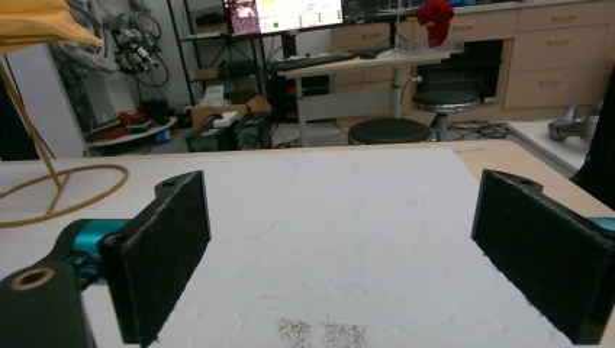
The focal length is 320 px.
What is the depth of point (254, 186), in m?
0.367
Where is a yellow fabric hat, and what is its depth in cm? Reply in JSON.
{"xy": [36, 21], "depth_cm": 27.9}
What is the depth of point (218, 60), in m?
3.208
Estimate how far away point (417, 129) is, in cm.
118.2
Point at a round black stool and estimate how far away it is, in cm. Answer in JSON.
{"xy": [386, 131], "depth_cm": 120.1}
